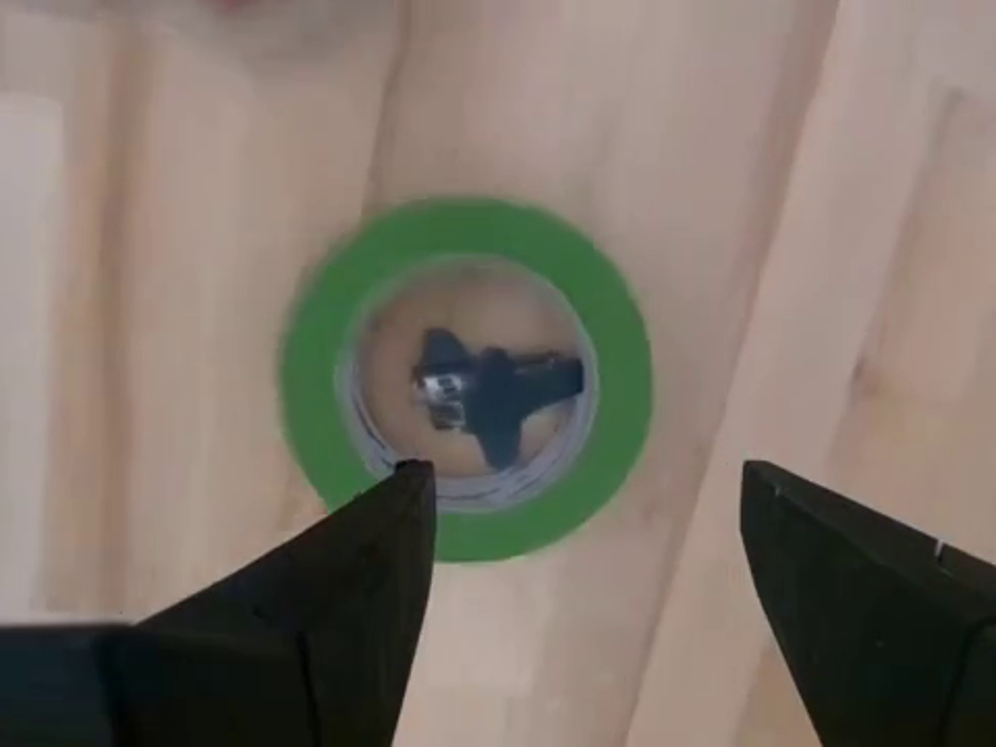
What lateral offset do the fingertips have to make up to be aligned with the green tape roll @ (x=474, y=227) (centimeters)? left by 2.8 cm
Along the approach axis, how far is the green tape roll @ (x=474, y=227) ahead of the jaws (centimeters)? around 10.7 cm
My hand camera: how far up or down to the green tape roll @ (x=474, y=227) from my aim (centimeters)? up by 3.0 cm
